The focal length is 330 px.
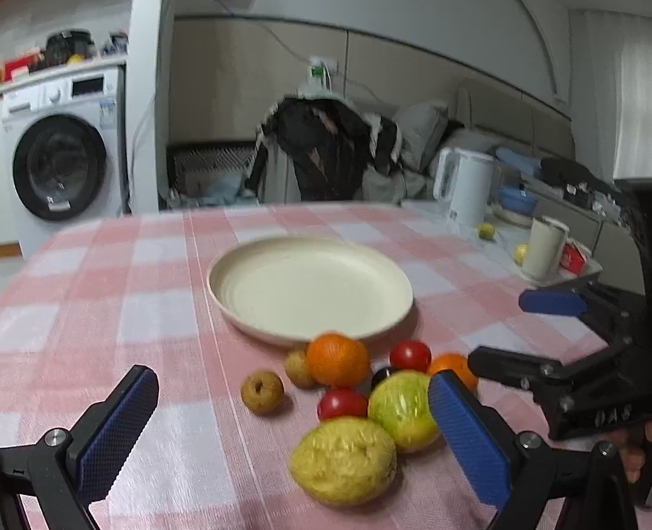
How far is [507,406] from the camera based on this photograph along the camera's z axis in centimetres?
22.9

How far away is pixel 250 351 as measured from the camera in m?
0.263

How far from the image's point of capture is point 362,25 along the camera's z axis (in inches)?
70.35

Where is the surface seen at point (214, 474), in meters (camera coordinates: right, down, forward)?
(-0.064, 0.125, 0.155)

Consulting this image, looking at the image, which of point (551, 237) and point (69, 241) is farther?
point (551, 237)

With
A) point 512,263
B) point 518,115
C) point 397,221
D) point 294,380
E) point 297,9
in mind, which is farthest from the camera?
point 518,115

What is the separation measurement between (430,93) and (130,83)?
2136mm

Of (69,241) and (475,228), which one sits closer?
(69,241)

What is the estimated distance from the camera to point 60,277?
302 mm

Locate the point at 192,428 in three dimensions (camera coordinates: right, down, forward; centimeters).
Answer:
(-8.7, 10.9, 18.2)

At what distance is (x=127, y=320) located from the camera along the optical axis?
265 millimetres

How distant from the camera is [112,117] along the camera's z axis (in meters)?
1.155

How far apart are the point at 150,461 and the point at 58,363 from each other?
0.131 metres

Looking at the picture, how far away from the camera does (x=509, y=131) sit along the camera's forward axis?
8.954ft

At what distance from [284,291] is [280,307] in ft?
0.101

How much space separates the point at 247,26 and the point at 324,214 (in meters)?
1.737

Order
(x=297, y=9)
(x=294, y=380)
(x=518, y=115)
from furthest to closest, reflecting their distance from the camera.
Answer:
(x=518, y=115) → (x=297, y=9) → (x=294, y=380)

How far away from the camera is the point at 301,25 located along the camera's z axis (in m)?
1.673

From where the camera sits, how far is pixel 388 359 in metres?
0.272

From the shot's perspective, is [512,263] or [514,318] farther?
[512,263]

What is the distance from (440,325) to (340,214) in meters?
0.353

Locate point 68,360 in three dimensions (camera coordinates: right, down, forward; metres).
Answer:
(-0.215, 0.081, 0.201)

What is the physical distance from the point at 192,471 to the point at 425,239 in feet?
1.700
